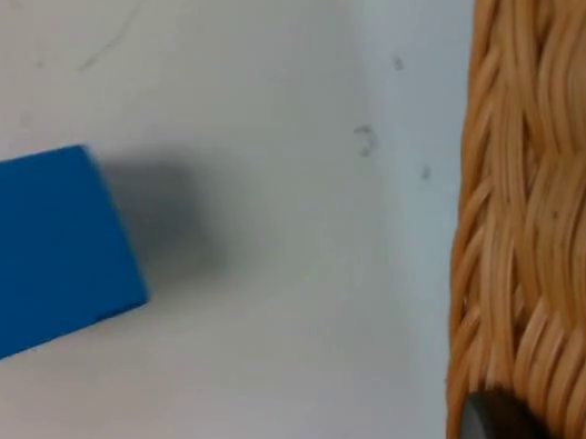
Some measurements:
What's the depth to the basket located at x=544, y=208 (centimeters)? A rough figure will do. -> Roughly 8 centimeters
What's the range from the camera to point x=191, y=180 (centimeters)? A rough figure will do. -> Roughly 27 centimeters
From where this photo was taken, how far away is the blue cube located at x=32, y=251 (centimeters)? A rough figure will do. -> Roughly 19 centimeters
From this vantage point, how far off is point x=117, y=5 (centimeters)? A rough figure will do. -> Roughly 27 centimeters
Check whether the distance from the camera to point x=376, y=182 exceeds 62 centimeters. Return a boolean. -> False
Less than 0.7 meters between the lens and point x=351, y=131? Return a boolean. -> True
